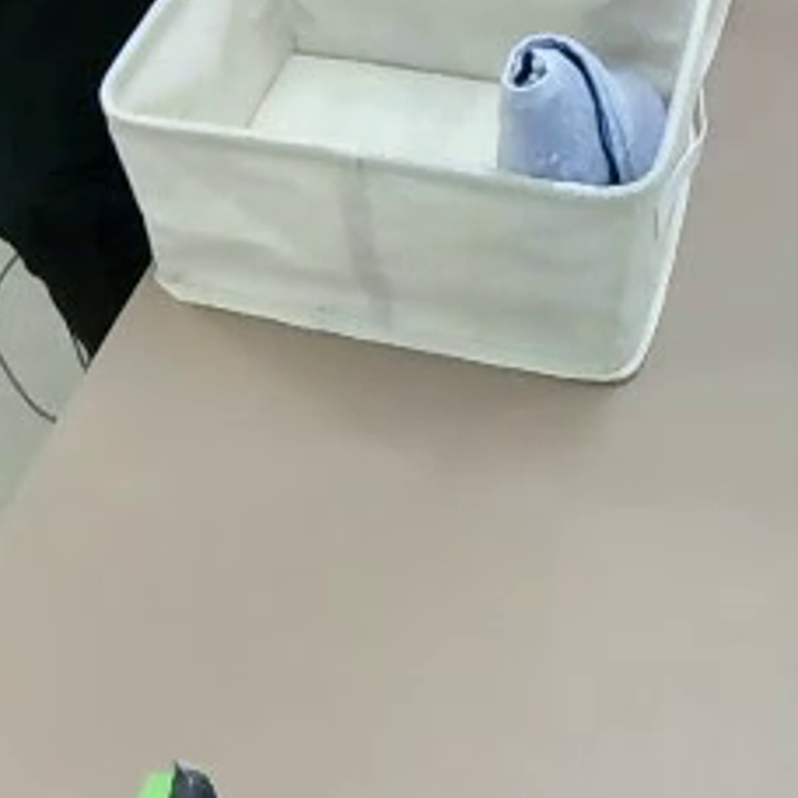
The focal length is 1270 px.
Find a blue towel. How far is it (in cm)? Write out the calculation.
Position in the image: (586, 124)
Endpoints: (575, 179), (591, 54)
Span in pixels = √((591 − 575)² + (179 − 54)²) = 126 px
Real span ≈ 5.8 cm
Distance from the camera = focal length × real span ÷ span in pixels = 1270 × 5.8 ÷ 126 = 58.5 cm
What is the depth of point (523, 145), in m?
0.554
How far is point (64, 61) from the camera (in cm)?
77.6
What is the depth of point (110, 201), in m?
0.864
